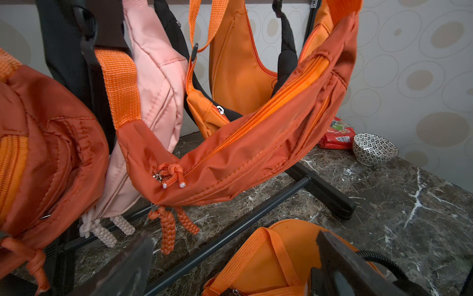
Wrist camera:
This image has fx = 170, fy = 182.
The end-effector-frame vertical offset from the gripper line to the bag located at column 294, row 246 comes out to 0.23 metres down.
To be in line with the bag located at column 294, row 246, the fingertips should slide 0.12 metres right.
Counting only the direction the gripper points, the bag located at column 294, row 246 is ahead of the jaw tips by 0.15 metres.
